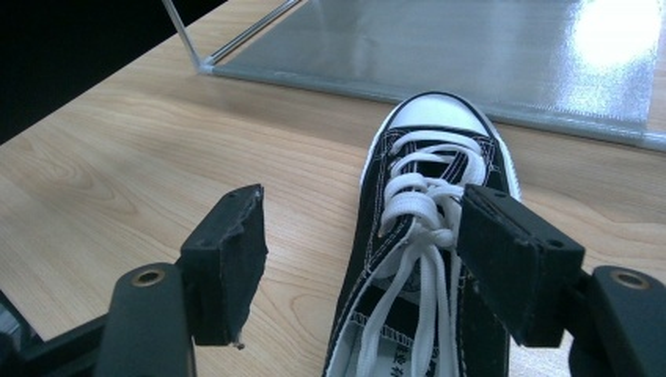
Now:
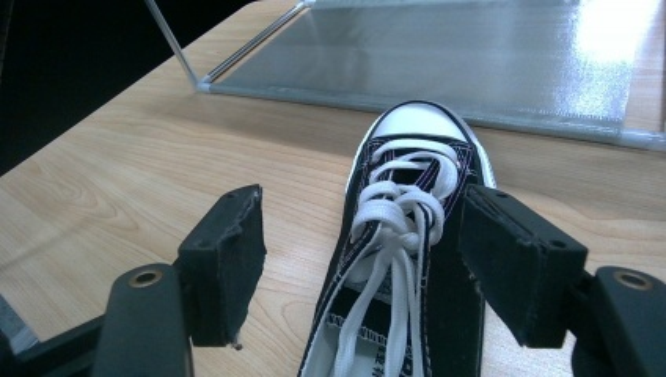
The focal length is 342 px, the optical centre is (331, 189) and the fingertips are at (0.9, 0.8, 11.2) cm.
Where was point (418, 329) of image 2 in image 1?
[454, 331]
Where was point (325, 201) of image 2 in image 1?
[336, 193]
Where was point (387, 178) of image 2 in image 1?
[411, 170]
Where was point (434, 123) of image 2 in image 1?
[456, 115]
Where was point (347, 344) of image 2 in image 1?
[370, 344]
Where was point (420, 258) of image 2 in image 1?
[455, 256]
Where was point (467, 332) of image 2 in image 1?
[496, 335]
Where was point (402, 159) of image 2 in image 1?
[425, 151]
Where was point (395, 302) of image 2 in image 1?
[423, 301]
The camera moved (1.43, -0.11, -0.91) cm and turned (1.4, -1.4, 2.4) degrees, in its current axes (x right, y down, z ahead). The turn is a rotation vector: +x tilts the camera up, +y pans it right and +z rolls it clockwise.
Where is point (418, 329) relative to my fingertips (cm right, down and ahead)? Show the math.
Match in image 1: (454, 331)
Lens distortion: small
With the camera's turn undone = (454, 331) rotated by (-1.4, 1.4, -2.4) degrees = (471, 337)
Disparity in x = 471 - 418 = 53 px
Pixels from centre = 471 - 331 = 140 px
Depth = (focal length × move right - pixels from centre × move ahead) / disparity = (342 × 1.43 - 140 × (-0.91)) / 53 = (489.06 - (-127.4)) / 53 = 616.46 / 53 = 11.6 cm
Right of the camera = (x - centre x) × depth / focal length = (418 - 331) × 11.6 / 342 = 3.0 cm
Down from the camera = (y - centre y) × depth / focal length = (329 - 189) × 11.6 / 342 = 4.7 cm
Offset = (right, down, depth) - fingertips = (3.0, 4.7, 11.6) - (0.9, 0.8, 11.2) = (2.1, 3.9, 0.4) cm
Would the fingertips close on that exact spot? no
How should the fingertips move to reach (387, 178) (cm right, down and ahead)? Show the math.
Match in image 1: (411, 170)
Lens distortion: small
With the camera's turn undone = (411, 170) rotated by (-1.4, 1.4, -2.4) degrees = (419, 175)
Disparity in x = 419 - 387 = 32 px
Pixels from centre = 419 - 331 = 88 px
Depth = (focal length × move right - pixels from centre × move ahead) / disparity = (342 × 1.43 - 88 × (-0.91)) / 32 = (489.06 - (-80.08)) / 32 = 569.14 / 32 = 17.8 cm
Right of the camera = (x - centre x) × depth / focal length = (387 - 331) × 17.8 / 342 = 2.9 cm
Down from the camera = (y - centre y) × depth / focal length = (178 - 189) × 17.8 / 342 = -0.6 cm
Offset = (right, down, depth) - fingertips = (2.9, -0.6, 17.8) - (0.9, 0.8, 11.2) = (2.0, -1.4, 6.6) cm
Would the fingertips close on that exact spot? no
